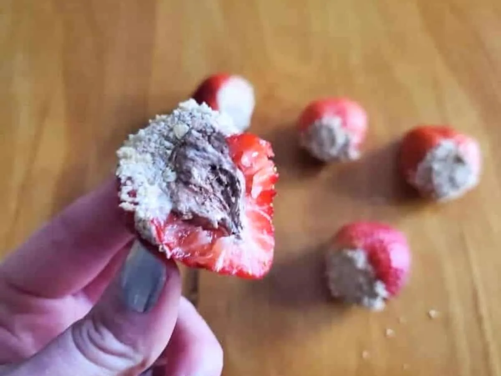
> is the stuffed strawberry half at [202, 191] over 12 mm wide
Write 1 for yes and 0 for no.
1
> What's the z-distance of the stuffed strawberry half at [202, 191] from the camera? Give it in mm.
185
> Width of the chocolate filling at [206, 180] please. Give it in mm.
14
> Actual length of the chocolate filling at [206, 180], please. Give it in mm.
21
